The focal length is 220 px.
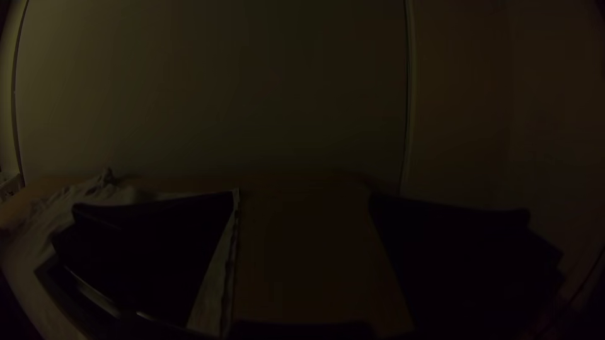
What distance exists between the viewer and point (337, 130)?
626mm

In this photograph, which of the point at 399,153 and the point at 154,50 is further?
the point at 399,153

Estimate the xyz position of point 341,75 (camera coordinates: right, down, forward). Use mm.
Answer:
(116, -195, 593)

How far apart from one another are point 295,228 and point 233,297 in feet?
0.526

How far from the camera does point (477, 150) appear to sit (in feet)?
1.668

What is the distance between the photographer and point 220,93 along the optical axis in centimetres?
53.2

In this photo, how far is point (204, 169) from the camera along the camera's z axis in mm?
562

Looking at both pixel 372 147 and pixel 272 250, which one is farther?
pixel 372 147

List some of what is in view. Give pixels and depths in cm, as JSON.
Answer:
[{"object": "shirt", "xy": [217, 289], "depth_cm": 19.4}]

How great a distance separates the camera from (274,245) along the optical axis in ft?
0.940

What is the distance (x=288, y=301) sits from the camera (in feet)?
0.618

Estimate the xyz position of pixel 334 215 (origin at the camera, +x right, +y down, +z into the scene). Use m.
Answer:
(0.058, 0.128, 0.367)

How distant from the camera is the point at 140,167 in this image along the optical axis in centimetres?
51.6

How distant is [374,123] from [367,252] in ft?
1.508

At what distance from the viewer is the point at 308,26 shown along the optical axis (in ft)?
1.777

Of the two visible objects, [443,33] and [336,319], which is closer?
[336,319]

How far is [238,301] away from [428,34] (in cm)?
84.1

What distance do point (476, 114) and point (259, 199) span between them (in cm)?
65.8
